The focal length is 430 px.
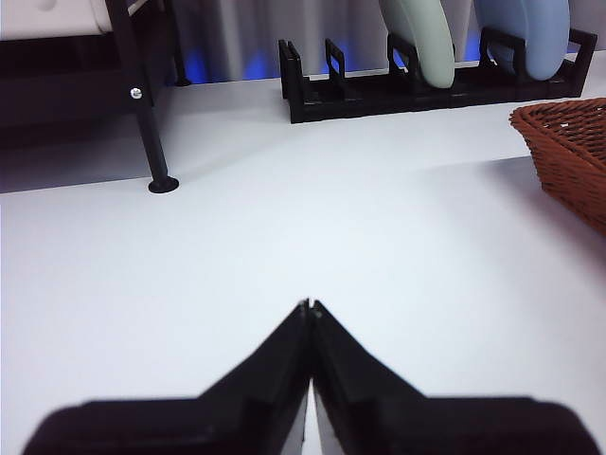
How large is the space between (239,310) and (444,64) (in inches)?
16.04

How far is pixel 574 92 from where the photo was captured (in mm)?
579

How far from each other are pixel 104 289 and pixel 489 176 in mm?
342

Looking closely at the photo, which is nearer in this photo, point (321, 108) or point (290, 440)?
point (290, 440)

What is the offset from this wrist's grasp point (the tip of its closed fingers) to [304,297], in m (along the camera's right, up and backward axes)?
(-0.004, -0.018, -0.148)

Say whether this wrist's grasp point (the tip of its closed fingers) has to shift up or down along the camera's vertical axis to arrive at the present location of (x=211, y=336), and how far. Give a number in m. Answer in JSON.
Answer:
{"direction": "down", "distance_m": 0.038}

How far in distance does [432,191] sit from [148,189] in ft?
0.875

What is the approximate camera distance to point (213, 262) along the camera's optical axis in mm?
316

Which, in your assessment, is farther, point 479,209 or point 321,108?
point 321,108

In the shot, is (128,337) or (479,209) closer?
(128,337)

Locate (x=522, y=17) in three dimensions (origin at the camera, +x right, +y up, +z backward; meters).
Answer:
(0.257, 0.256, -0.524)

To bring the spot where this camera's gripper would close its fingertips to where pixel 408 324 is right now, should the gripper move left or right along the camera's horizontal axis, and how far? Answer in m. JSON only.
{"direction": "right", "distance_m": 0.059}

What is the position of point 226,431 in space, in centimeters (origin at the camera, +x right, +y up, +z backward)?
(-1.0, -2.5, -5.2)

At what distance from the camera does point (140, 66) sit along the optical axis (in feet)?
1.174

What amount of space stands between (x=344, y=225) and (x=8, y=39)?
11.48 inches

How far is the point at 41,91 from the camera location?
0.337 meters

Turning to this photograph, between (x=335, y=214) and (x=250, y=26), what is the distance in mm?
475

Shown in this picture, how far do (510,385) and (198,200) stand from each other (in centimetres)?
28.7

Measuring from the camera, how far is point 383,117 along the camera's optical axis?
0.551 m

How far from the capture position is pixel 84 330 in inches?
10.43

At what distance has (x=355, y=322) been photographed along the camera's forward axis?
26.1 centimetres

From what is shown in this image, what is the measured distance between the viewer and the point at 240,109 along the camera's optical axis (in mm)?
596

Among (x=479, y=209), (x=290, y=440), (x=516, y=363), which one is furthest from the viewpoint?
(x=479, y=209)

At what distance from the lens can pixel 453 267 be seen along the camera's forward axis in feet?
0.984

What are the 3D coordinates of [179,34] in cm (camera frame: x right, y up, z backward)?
(-21.3, 31.5, -70.3)

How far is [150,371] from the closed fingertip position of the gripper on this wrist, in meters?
0.147

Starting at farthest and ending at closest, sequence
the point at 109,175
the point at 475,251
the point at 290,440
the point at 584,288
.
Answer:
the point at 109,175
the point at 475,251
the point at 584,288
the point at 290,440
